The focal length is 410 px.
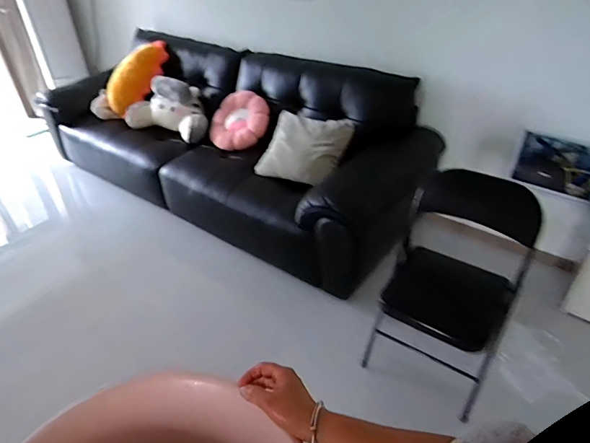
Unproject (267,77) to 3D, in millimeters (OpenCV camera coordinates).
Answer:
(-159, -825, 2368)

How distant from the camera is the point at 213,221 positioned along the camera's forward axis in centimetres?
224.7

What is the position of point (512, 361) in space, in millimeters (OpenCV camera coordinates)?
(813, 525, 1544)

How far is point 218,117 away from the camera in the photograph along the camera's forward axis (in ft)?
8.310

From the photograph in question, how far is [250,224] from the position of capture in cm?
206.4

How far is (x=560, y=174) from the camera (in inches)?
75.34

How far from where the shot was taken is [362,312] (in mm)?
1790

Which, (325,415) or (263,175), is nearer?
(325,415)

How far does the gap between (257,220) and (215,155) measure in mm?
615

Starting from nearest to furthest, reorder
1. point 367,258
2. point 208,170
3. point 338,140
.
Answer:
point 367,258 → point 338,140 → point 208,170

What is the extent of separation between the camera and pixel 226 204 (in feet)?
6.866

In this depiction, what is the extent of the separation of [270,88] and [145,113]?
2.881ft

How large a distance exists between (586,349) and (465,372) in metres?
0.592

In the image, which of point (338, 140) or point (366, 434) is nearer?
point (366, 434)

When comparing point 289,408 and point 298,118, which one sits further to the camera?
point 298,118

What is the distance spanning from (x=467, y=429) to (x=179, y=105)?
2243 mm

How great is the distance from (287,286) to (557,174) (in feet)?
4.564

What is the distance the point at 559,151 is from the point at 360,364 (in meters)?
1.313

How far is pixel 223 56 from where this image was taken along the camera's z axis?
2.641 meters

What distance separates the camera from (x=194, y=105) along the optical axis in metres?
2.585

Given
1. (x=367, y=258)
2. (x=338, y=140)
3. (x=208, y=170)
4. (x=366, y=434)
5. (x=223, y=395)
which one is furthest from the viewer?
(x=208, y=170)

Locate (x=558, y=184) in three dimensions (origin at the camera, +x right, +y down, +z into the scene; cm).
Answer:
(122.8, -17.3, 192.4)

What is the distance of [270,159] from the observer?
7.055 ft
